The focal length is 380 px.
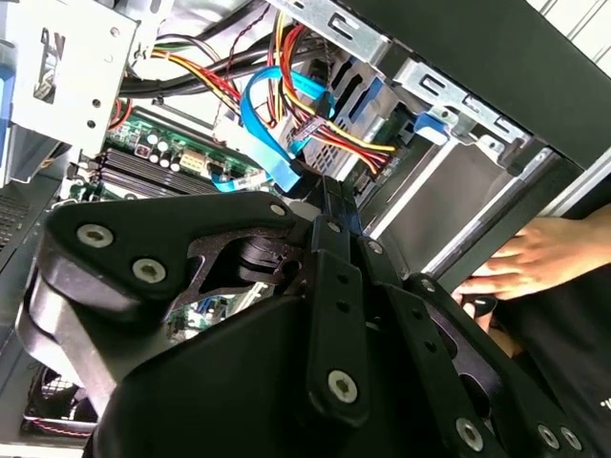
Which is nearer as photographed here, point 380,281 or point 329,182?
point 380,281

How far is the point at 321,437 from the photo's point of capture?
6.1 centimetres

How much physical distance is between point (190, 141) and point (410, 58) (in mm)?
224

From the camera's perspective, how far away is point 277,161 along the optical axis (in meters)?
0.152

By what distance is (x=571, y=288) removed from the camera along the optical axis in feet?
2.001

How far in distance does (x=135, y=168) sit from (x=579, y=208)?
52.0cm

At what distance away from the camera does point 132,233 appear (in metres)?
0.078

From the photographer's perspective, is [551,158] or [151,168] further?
[151,168]

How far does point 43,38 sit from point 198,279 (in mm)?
115

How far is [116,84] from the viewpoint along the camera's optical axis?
15.1 centimetres

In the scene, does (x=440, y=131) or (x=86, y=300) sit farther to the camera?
(x=440, y=131)

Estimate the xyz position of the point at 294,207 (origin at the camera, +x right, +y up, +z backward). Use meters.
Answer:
(-0.003, 0.007, -0.130)

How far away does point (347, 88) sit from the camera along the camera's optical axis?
248 mm

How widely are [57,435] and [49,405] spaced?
0.086 ft

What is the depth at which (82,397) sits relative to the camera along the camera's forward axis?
13.73 inches

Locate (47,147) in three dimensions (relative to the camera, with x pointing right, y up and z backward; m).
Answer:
(-0.142, 0.044, -0.207)

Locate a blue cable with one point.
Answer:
[275, 146]

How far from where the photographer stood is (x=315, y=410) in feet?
0.194
